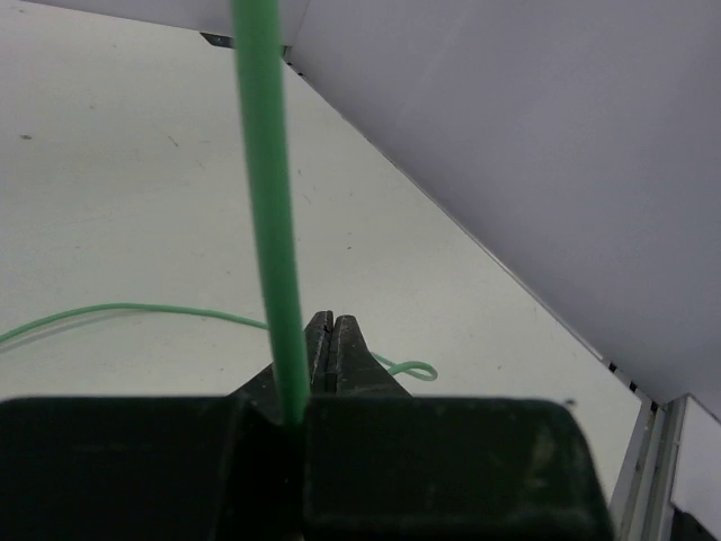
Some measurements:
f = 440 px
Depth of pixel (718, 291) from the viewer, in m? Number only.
0.464

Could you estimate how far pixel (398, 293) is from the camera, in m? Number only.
0.403

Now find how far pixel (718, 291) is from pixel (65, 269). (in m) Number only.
0.597

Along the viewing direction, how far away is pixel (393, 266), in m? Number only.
0.429

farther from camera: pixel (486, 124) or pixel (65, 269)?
pixel (486, 124)

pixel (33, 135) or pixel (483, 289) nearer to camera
pixel (33, 135)

